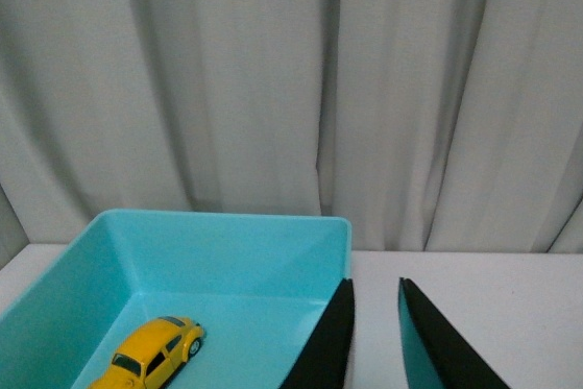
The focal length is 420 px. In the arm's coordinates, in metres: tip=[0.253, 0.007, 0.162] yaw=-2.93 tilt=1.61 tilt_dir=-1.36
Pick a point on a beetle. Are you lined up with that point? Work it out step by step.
Beetle: pixel (141, 370)
Spot straight below the gripper: below the image
Error right in the image ≈ -0.150 m
Error up in the image ≈ 0.136 m
Image right, in the arm's axes = (cos(yaw), sin(yaw)) = (cos(-2.93), sin(-2.93)) = (-0.978, -0.210)
Image up, in the arm's axes = (-sin(yaw), cos(yaw)) = (0.210, -0.978)
Move = error right × image right + error up × image up = -0.150 × (-0.978, -0.210) + 0.136 × (0.210, -0.978) = (0.175, -0.102) m
New position = tip + move = (0.253, 0.007) + (0.175, -0.102) = (0.428, -0.095) m
Length of the move = √(0.175² + (-0.102)²) = 0.203 m
Lined up (within 0.02 m)? 0.203 ≥ 0.02, so no
